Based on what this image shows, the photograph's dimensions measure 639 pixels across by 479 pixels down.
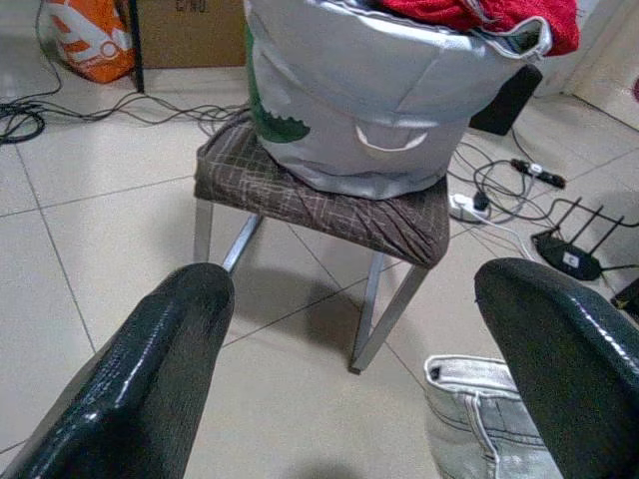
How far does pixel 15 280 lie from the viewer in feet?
2.846

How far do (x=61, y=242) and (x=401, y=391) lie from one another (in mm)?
856

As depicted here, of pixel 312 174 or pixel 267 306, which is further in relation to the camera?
pixel 267 306

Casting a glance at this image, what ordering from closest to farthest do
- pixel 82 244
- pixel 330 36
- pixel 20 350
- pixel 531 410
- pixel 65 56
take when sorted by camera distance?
pixel 531 410 < pixel 330 36 < pixel 20 350 < pixel 82 244 < pixel 65 56

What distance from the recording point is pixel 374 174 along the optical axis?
2.012 ft

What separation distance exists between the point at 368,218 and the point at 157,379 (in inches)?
22.04

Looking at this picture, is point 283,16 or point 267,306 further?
point 267,306

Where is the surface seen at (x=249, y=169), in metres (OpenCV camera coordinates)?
(-0.110, -0.108, 0.622)

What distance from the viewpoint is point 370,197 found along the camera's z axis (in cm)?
62.5

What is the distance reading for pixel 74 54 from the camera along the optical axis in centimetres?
134.0

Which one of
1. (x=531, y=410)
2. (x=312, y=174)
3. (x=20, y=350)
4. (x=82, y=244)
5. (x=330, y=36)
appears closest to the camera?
(x=531, y=410)

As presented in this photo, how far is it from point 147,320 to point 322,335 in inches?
35.22

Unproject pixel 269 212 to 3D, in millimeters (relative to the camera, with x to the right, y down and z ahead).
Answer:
(-80, -42, 626)

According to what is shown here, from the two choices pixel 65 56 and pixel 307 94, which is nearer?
pixel 307 94

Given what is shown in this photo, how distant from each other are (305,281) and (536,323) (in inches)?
37.80

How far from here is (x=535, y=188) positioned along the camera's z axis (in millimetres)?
1588

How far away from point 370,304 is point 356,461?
14.04 inches

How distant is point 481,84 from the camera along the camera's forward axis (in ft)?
1.639

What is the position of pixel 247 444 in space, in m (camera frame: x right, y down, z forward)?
(-0.138, 0.381, 0.755)

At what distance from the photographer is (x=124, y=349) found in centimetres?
6.3

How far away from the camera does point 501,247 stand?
4.273 feet

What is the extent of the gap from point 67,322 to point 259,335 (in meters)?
0.391

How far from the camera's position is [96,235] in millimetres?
993
